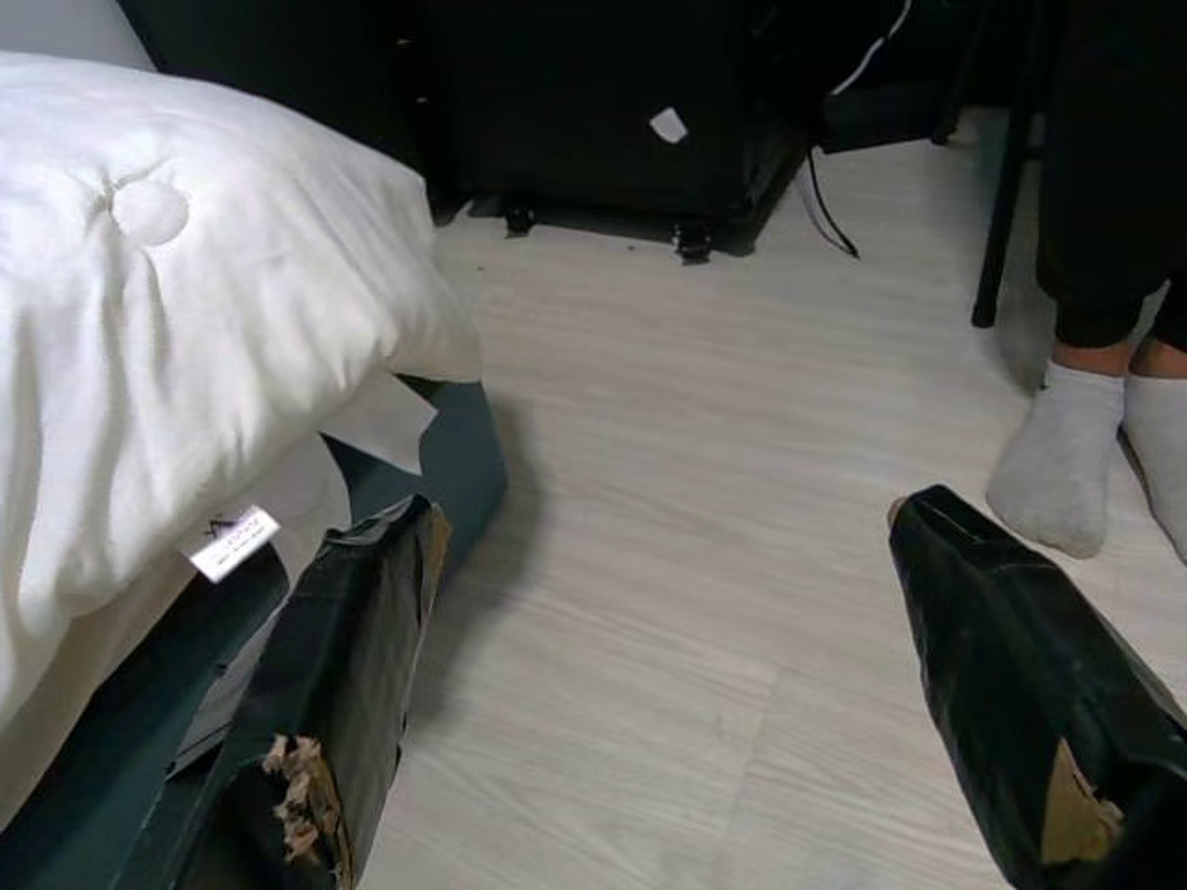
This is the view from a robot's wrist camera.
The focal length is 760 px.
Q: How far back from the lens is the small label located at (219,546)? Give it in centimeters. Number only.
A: 35.1
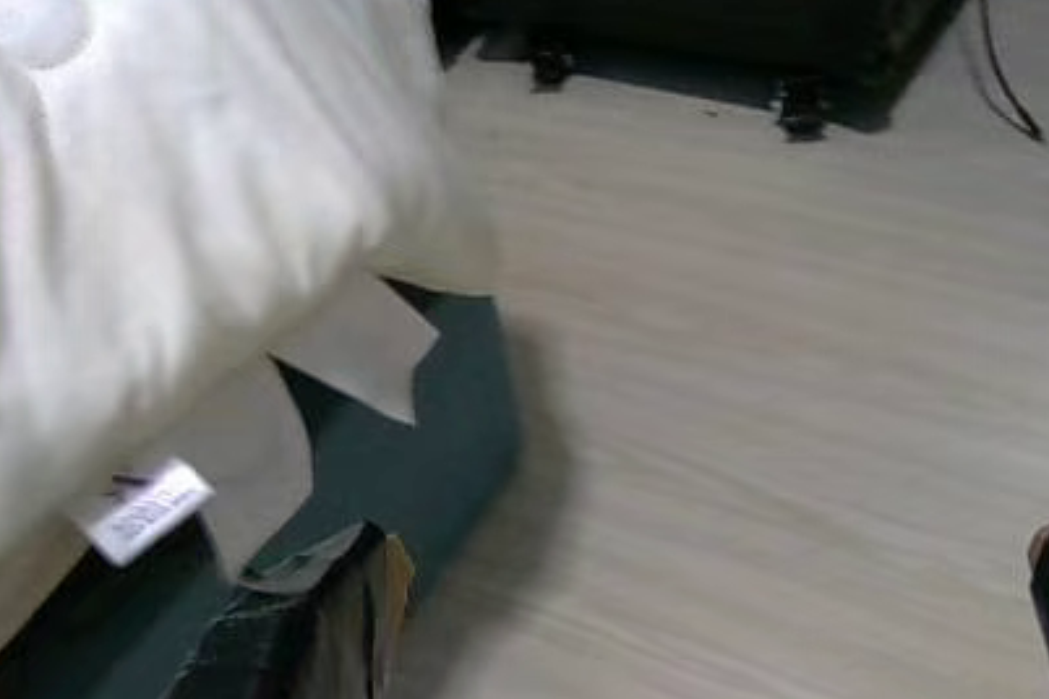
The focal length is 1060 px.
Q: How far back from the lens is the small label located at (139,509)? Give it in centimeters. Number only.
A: 34.6
